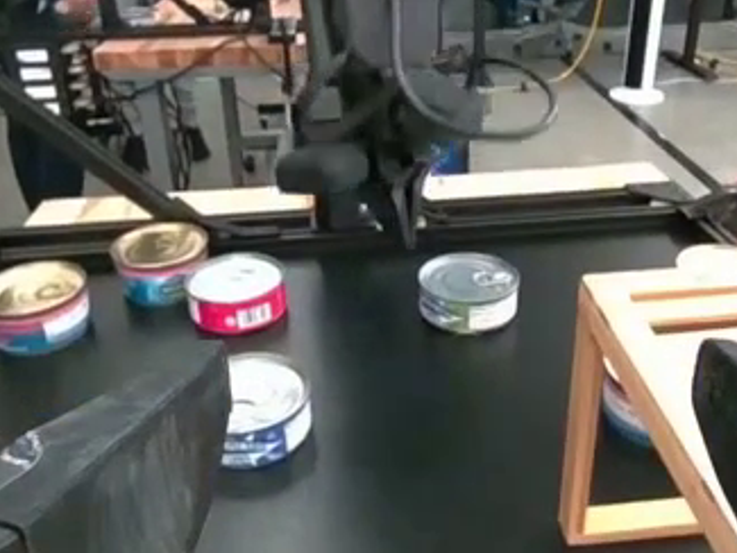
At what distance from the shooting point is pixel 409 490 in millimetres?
465

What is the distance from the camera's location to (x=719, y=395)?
97 millimetres

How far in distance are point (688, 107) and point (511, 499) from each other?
353.8 centimetres

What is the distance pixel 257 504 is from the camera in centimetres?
46.3

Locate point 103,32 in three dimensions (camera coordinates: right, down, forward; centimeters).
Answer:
(-59.3, -54.9, 168.5)

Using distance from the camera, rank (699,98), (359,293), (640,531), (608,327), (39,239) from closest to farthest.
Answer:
(608,327) → (640,531) → (359,293) → (39,239) → (699,98)

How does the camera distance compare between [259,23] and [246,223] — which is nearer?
[246,223]

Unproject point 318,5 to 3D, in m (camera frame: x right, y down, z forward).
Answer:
(-0.033, -0.185, 0.503)

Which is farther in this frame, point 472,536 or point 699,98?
point 699,98

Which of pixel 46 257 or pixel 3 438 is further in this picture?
pixel 46 257

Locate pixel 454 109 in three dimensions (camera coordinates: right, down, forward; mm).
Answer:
(59, -112, 492)

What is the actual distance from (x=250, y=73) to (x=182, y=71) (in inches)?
5.68

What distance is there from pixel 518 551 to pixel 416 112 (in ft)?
0.919

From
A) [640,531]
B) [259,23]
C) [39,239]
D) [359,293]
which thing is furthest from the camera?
[259,23]

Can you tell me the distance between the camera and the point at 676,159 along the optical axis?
9.594 feet

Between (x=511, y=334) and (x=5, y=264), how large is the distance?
496 mm

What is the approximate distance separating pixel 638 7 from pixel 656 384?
3597 millimetres

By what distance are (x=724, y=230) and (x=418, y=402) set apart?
39.0cm

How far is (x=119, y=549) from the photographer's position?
0.246ft

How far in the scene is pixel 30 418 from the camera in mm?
546

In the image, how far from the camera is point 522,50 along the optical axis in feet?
12.932

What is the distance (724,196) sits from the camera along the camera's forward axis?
0.740 metres

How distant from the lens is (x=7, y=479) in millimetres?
68
